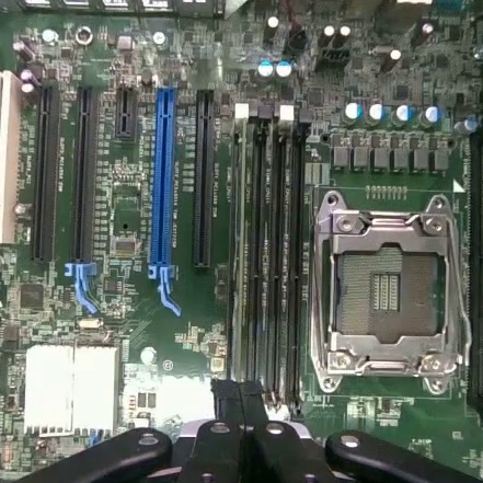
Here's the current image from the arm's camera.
If the robot collected items in top-down order as shown in the photo, which of the heatsink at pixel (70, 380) or the CPU socket would be collected later? the heatsink
Scanning the photo bottom row first and moving up, which gets encountered later, the heatsink or the CPU socket? the CPU socket
If the arms must not cross, with one working from the image's left and the other from its right, which object goes to the left arm, the CPU socket or the heatsink? the heatsink
Moving leftward in the image from the heatsink, is the gripper heading toward or away from the CPU socket? away from
